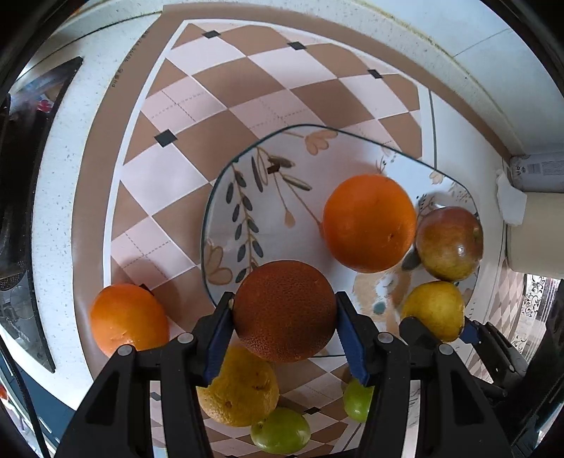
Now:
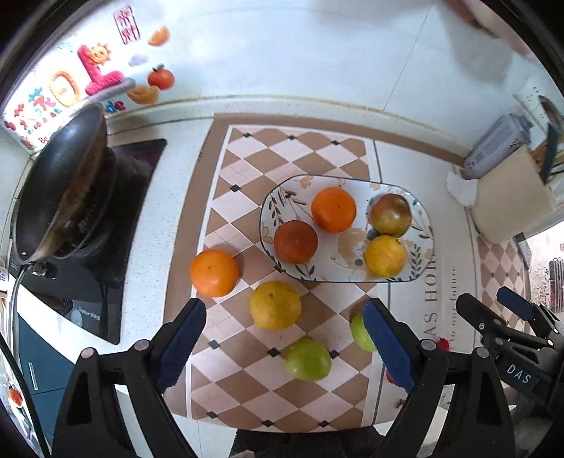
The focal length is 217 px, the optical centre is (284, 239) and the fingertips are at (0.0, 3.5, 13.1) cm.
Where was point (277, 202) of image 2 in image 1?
[248, 182]
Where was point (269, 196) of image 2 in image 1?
[231, 169]
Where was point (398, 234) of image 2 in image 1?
[458, 279]
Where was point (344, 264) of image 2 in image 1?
[357, 309]
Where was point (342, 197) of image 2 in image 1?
[397, 209]
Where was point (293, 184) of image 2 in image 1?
[290, 143]
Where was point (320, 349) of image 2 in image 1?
[298, 420]
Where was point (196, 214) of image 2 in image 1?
[97, 193]
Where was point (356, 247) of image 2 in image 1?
[383, 282]
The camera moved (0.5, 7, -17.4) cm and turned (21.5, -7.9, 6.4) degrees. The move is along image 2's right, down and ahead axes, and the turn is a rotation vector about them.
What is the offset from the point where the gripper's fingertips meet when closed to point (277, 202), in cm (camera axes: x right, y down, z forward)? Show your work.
In image 1: (248, 182)
Lens distortion: small
Corrected for the turn = (248, 182) rotated by (-21.5, 7.9, -6.4) degrees = (278, 268)
Disparity in y = 268 - 202 = 66 px
Pixels from centre = 268 - 239 = 29 px
Depth = (focal length * move down - pixels from centre * move ahead) / disparity = (217 * 7 - 29 * (-17.4)) / 66 = (1519 - (-504.6)) / 66 = 2023.6 / 66 = 30.7 cm
Right of the camera = (x - centre x) * depth / focal length = (277 - 284) * 30.7 / 217 = -1.0 cm
Down from the camera = (y - centre y) * depth / focal length = (202 - 239) * 30.7 / 217 = -5.2 cm
From the fingertips = (right, down, depth) - fingertips = (-1.0, -5.2, 30.7) - (0.0, 3.5, 13.1) = (-1.0, -8.7, 17.6) cm
If I closed now, would that point be between the fingertips? no
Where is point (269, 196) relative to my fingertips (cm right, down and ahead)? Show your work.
In image 1: (231, 169)
Lens distortion: small
Corrected for the turn = (231, 169) rotated by (-21.5, 7.9, -6.4) degrees = (261, 258)
Disparity in y = 258 - 196 = 62 px
Pixels from centre = 258 - 239 = 19 px
Depth = (focal length * move down - pixels from centre * move ahead) / disparity = (217 * 7 - 19 * (-17.4)) / 62 = (1519 - (-330.6)) / 62 = 1849.6 / 62 = 29.8 cm
Right of the camera = (x - centre x) * depth / focal length = (269 - 284) * 29.8 / 217 = -2.1 cm
Down from the camera = (y - centre y) * depth / focal length = (196 - 239) * 29.8 / 217 = -5.9 cm
From the fingertips = (right, down, depth) - fingertips = (-2.1, -5.9, 29.8) - (0.0, 3.5, 13.1) = (-2.1, -9.4, 16.7) cm
If I closed now, would that point be between the fingertips? no
